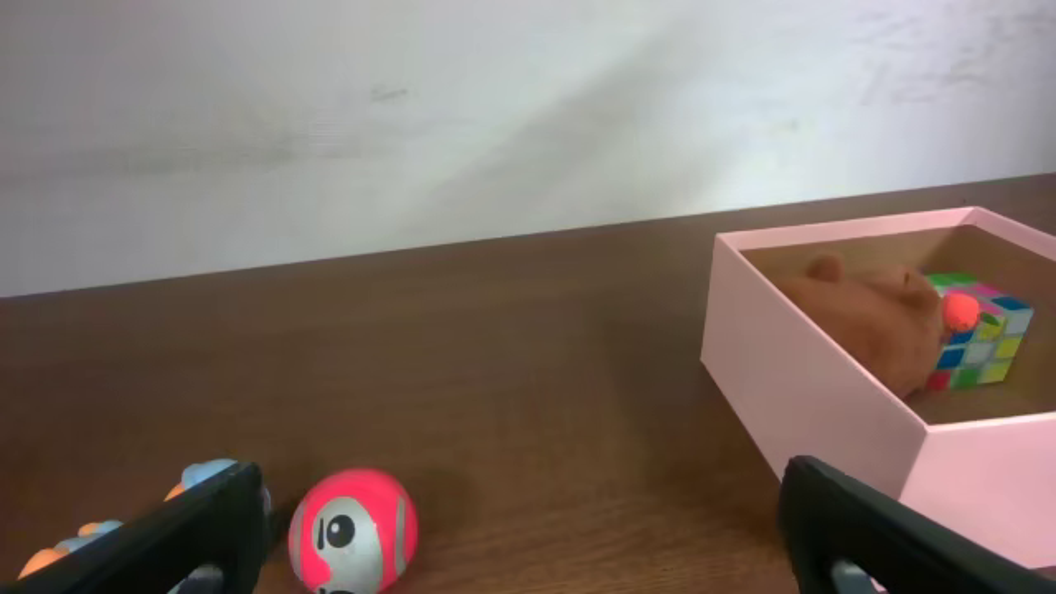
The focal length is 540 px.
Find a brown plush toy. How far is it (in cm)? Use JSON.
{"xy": [875, 307], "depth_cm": 29.7}
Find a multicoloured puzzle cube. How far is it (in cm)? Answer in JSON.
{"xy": [980, 352], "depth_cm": 32.9}
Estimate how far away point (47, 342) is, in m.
0.493
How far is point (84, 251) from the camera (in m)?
0.571
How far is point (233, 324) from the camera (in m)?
0.498
